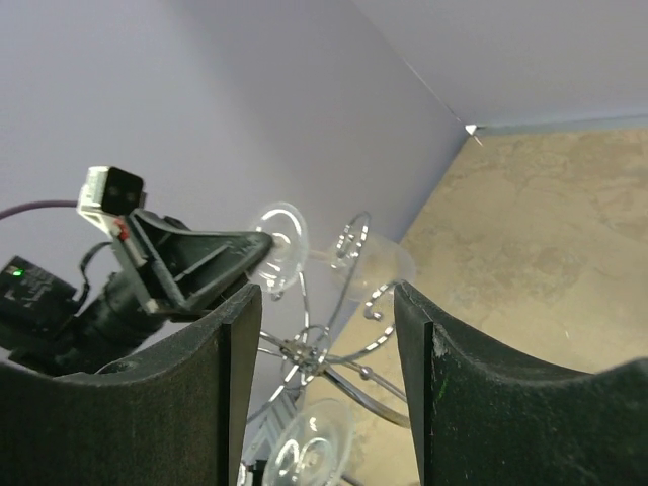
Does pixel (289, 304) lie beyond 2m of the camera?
no
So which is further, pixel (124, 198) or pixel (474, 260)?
It's pixel (474, 260).
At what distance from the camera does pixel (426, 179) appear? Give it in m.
That's 0.92m.
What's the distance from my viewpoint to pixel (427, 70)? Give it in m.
Its depth is about 0.82m.
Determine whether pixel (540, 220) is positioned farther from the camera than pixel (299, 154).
no
